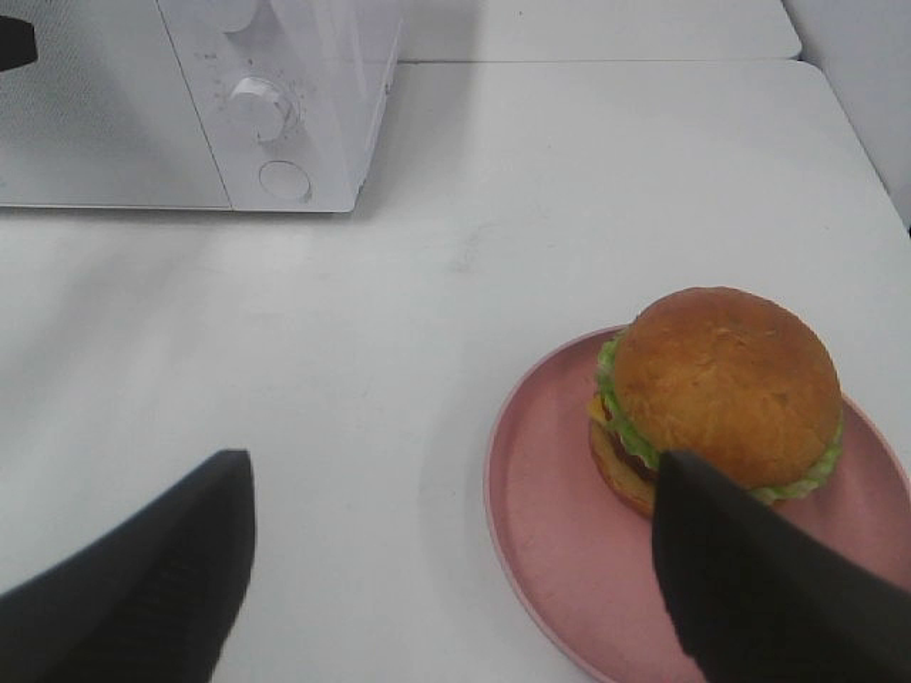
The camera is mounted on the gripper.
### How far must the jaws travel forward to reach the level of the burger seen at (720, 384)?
6.8 inches

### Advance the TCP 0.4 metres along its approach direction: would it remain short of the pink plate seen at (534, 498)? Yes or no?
No

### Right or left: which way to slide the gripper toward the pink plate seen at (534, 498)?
Right

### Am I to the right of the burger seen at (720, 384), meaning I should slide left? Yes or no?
No

